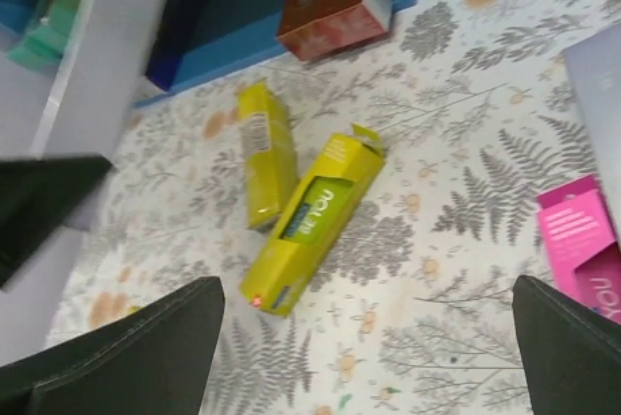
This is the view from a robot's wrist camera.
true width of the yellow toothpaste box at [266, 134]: 5 cm
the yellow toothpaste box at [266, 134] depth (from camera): 51 cm
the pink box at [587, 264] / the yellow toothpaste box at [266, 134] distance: 33 cm
